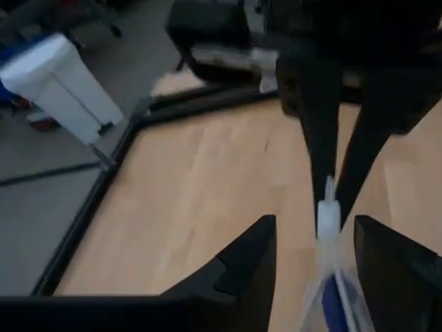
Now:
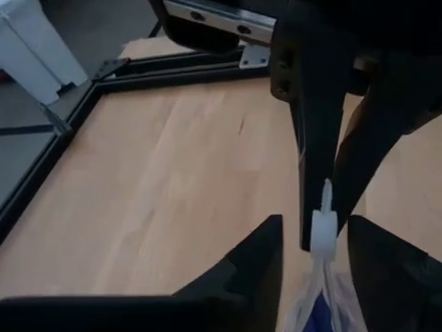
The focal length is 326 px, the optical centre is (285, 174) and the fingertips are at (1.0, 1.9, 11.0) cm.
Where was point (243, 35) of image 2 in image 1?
[255, 70]
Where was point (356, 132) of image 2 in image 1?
[354, 140]
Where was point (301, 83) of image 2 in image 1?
[302, 102]
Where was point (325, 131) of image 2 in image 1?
[324, 138]
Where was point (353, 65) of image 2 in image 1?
[343, 83]
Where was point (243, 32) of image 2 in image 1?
[254, 68]
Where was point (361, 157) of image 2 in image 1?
[359, 159]
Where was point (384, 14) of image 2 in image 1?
[368, 44]
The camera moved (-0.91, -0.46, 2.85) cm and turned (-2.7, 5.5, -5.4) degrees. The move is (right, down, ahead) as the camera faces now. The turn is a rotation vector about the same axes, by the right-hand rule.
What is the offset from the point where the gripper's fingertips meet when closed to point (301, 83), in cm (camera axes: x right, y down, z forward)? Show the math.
In image 1: (302, 102)
Lens distortion: small
With the camera's turn undone = (302, 102) rotated by (2.7, -5.5, 5.4) degrees = (278, 86)
Disparity in x = 278 − 301 = -23 px
Pixels from centre = 278 − 285 = -7 px
Depth = (focal length × move right − pixels from centre × move ahead) ÷ disparity = (326 × (-0.91) − (-7) × 2.85) ÷ (-23) = (-296.66 − (-19.95)) ÷ (-23) = -276.71 ÷ (-23) = 12.0 cm
Right of the camera = (x − centre x) × depth ÷ focal length = (301 − 285) × 12.0 ÷ 326 = 0.6 cm
Down from the camera = (y − centre y) × depth ÷ focal length = (83 − 174) × 12.0 ÷ 326 = -3.3 cm
From the fingertips = (right, down, depth) − fingertips = (0.6, -3.3, 12.0) − (1.0, 1.9, 11.0) = (-0.4, -5.2, 1.0) cm
Between the fingers? no
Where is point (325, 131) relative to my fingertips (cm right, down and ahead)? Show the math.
In image 1: (324, 138)
Lens distortion: small
With the camera's turn undone = (324, 138) rotated by (2.7, -5.5, 5.4) degrees = (297, 125)
Disparity in x = 297 − 325 = -28 px
Pixels from centre = 297 − 285 = 12 px
Depth = (focal length × move right − pixels from centre × move ahead) ÷ disparity = (326 × (-0.91) − 12 × 2.85) ÷ (-28) = (-296.66 − 34.2) ÷ (-28) = -330.86 ÷ (-28) = 11.8 cm
Right of the camera = (x − centre x) × depth ÷ focal length = (325 − 285) × 11.8 ÷ 326 = 1.4 cm
Down from the camera = (y − centre y) × depth ÷ focal length = (131 − 174) × 11.8 ÷ 326 = -1.6 cm
From the fingertips = (right, down, depth) − fingertips = (1.4, -1.6, 11.8) − (1.0, 1.9, 11.0) = (0.4, -3.5, 0.8) cm
Between the fingers? no
